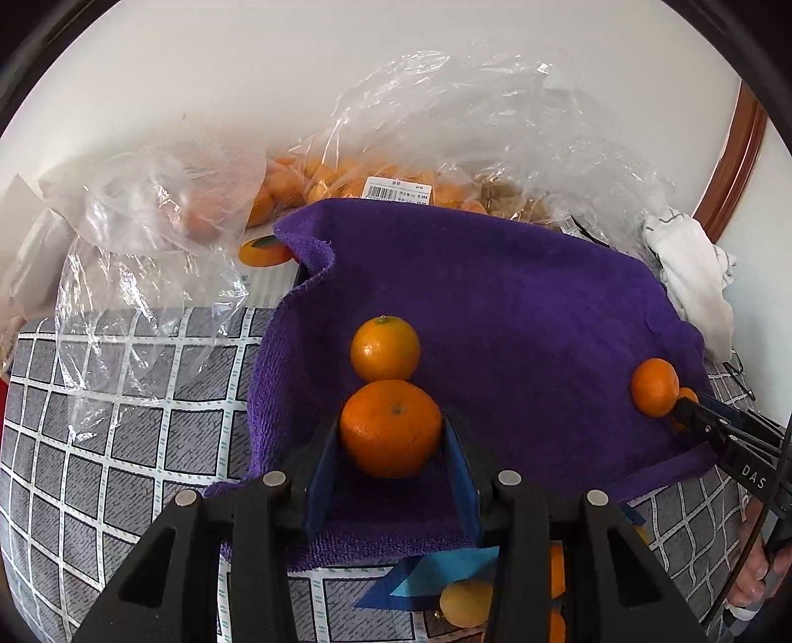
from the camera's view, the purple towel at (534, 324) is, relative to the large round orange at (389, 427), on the right.
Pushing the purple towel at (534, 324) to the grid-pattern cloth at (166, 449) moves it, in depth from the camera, closer
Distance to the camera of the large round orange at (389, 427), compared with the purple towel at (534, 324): closer.
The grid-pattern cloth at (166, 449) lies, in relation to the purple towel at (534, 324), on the left side of it in the image.
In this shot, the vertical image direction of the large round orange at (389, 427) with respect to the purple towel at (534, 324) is down.
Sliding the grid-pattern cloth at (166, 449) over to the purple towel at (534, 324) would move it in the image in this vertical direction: up.
